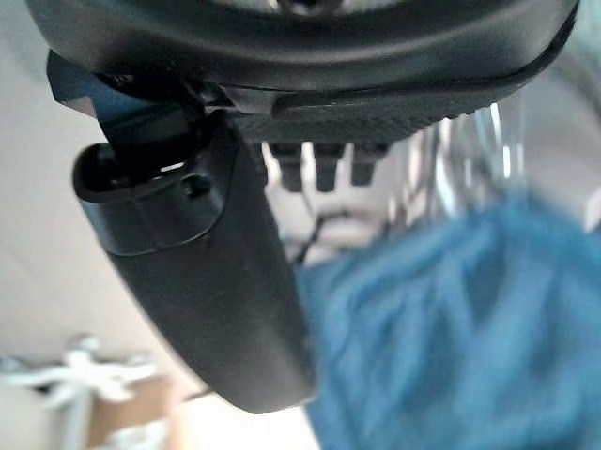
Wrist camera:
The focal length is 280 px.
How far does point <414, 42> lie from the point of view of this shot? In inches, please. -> 1.8 inches
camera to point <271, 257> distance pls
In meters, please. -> 0.084 meters
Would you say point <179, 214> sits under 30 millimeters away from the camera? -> No
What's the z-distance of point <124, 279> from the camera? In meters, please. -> 0.076 meters
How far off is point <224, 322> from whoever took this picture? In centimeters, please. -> 8.9 centimeters
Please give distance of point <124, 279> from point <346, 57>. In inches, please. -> 2.9 inches
